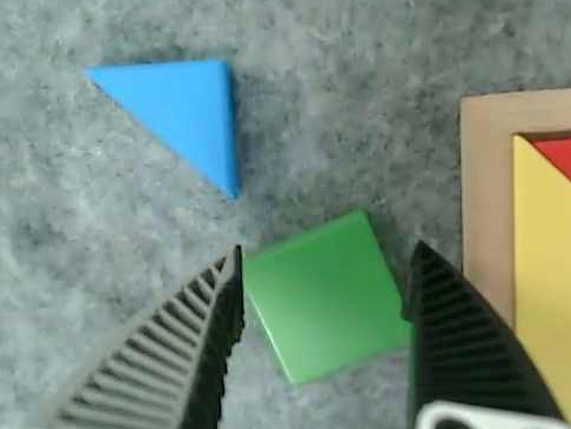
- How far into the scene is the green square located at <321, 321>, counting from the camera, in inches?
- Estimated at 5.0 inches.
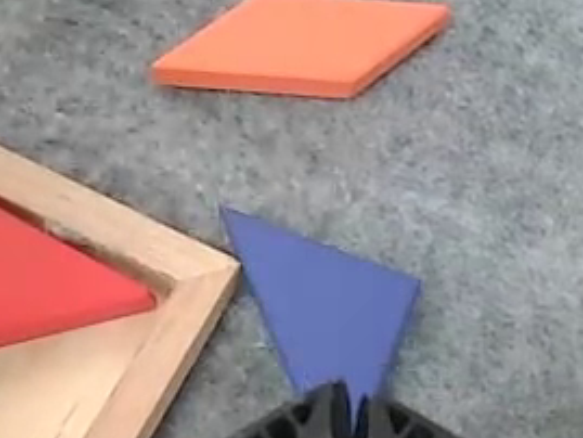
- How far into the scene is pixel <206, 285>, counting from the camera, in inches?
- Estimated at 8.7 inches.
